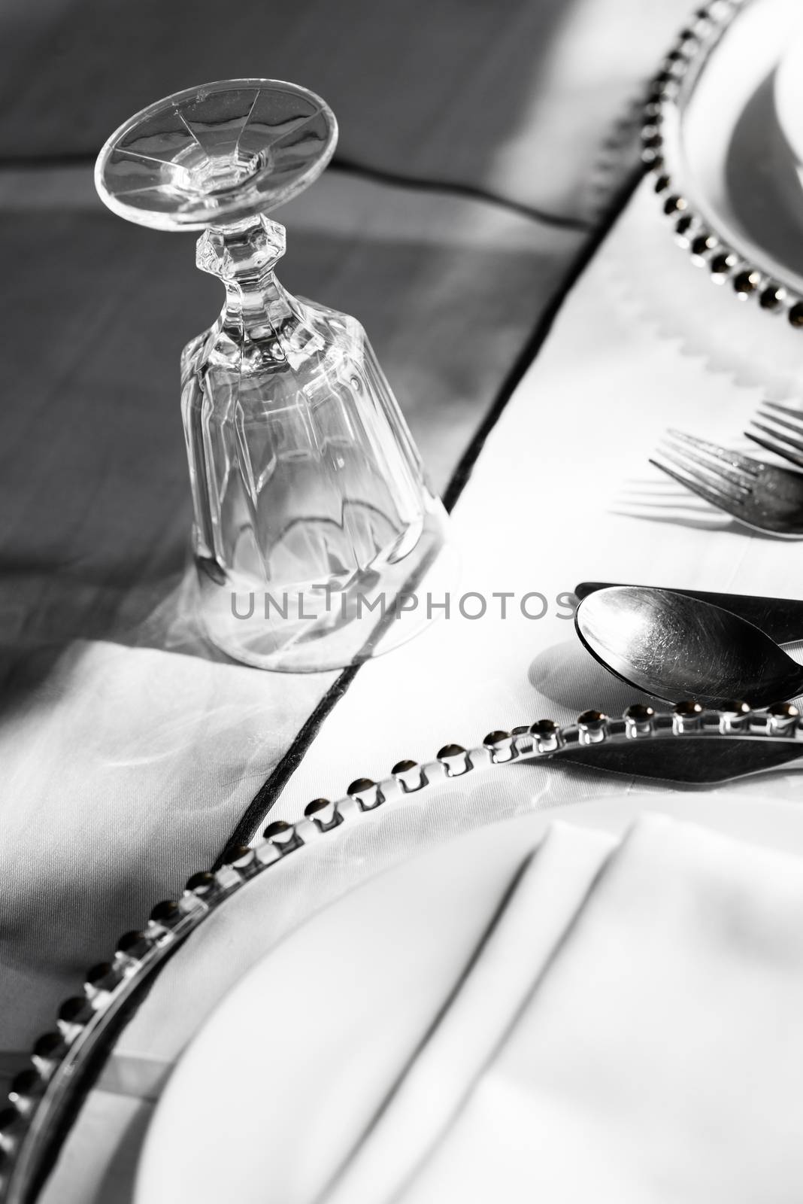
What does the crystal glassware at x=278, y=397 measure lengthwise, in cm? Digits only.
14.5
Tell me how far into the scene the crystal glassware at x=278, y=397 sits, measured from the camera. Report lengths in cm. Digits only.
45.1
